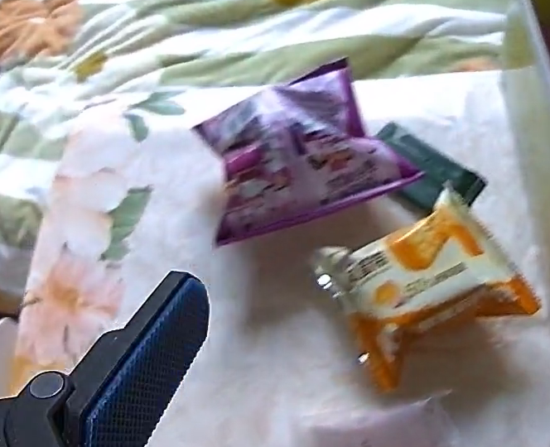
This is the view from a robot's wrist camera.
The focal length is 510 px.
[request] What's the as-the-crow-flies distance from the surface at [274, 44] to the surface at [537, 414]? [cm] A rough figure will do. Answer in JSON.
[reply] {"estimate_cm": 60}
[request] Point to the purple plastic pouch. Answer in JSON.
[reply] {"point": [299, 159]}
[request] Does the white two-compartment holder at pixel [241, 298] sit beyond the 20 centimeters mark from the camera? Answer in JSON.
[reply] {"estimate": null}
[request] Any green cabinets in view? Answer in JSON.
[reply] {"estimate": false}
